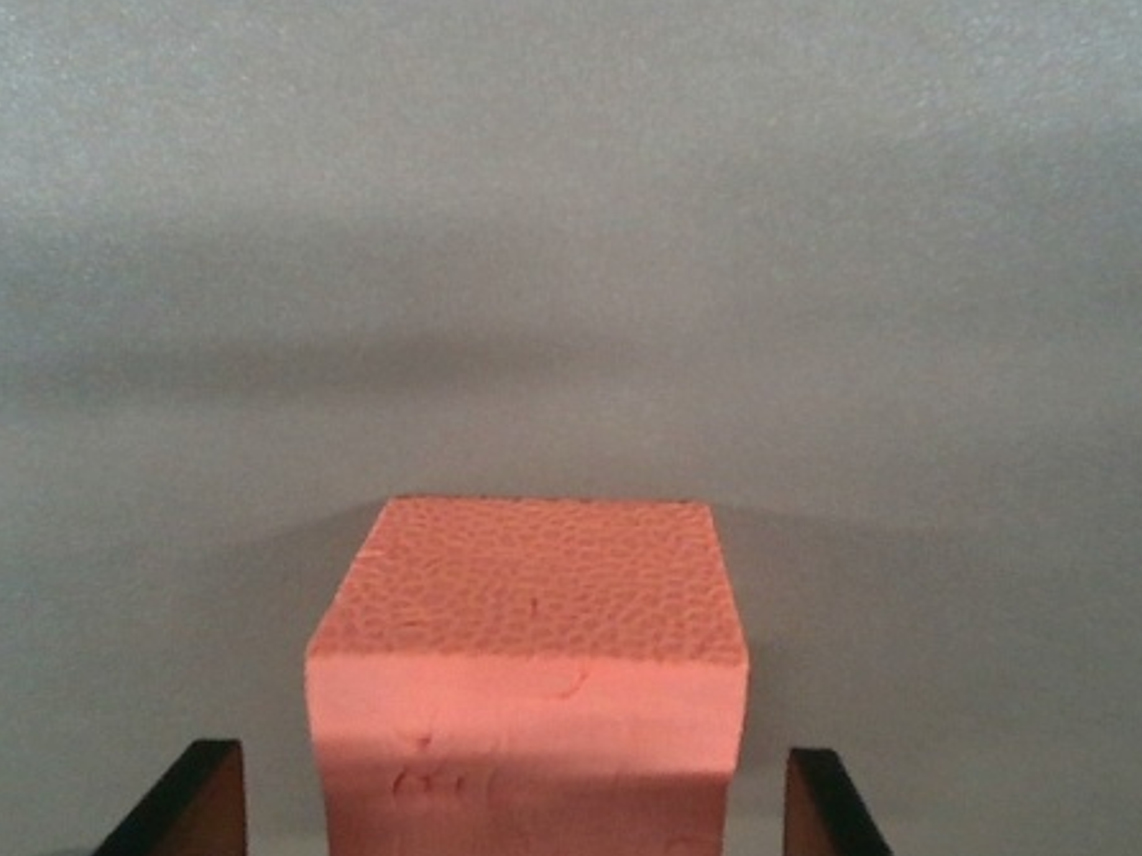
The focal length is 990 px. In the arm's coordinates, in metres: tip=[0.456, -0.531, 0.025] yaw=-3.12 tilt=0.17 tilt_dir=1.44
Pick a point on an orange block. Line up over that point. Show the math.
Orange block: pixel (519, 757)
Going straight down, the gripper lands at: (515, 809)
Offset right in the picture: about 0.004 m
Offset up in the picture: about 0.026 m
Picture right, in the arm's axes = (cos(yaw), sin(yaw)) = (cos(-3.12), sin(-3.12)) = (-1.000, -0.022)
Picture up, in the arm's axes = (-sin(yaw), cos(yaw)) = (0.022, -1.000)
Move = offset right * picture right + offset up * picture up = 0.004 * (-1.000, -0.022) + 0.026 * (0.022, -1.000) = (-0.003, -0.026) m
Target = tip + move = (0.456, -0.531) + (-0.003, -0.026) = (0.453, -0.557) m
Distance to move = sqrt((-0.003)^2 + (-0.026)^2) = 0.026 m
Lined up already (within 0.02 m)? 0.026 >= 0.02, so no
